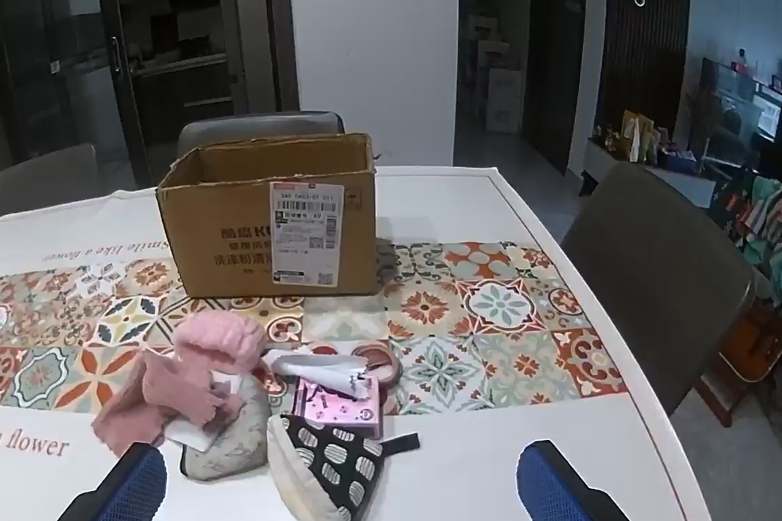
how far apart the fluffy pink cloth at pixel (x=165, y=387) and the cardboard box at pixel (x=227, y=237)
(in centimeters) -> They're about 18.5 cm apart.
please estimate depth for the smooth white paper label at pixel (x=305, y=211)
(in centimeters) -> 42.4 cm, roughly.
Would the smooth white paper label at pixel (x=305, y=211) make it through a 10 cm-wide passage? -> Yes.
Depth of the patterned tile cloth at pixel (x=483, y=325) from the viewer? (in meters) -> That's 0.448 m.
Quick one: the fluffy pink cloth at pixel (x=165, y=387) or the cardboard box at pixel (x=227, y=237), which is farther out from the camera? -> That's the cardboard box.
